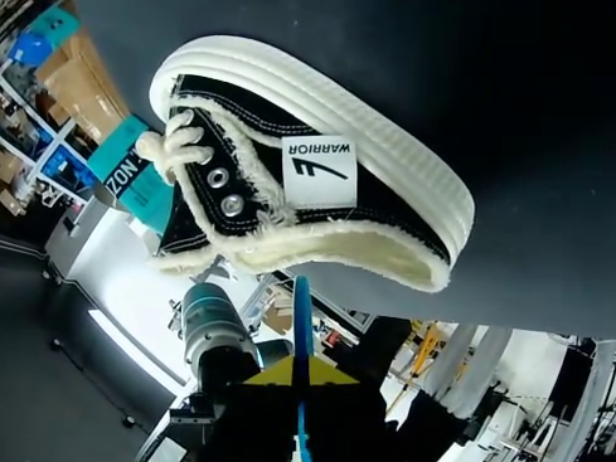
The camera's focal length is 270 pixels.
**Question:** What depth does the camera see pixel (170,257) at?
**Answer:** 12.6 cm

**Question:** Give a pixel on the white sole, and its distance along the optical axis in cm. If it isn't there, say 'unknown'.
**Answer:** (381,146), 12.5 cm

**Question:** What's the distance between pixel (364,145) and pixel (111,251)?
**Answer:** 353.8 cm

